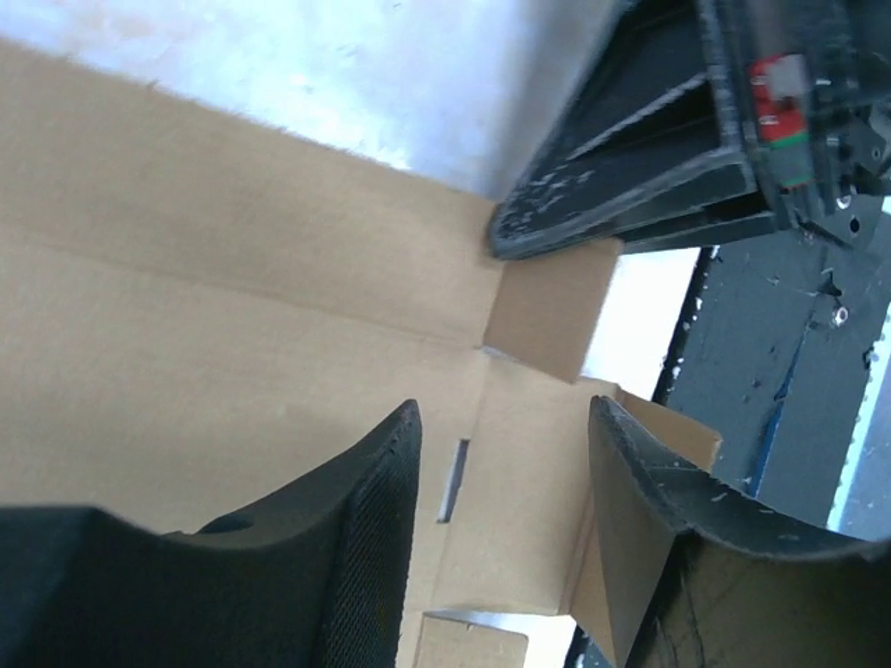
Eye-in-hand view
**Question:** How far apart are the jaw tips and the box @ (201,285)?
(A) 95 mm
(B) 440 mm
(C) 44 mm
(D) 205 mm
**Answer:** (A)

